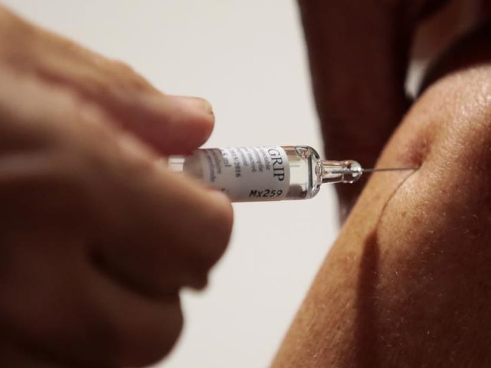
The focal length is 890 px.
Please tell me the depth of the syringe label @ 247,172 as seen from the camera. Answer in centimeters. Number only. 14.4
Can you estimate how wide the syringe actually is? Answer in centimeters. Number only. 0.9
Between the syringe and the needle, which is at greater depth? needle
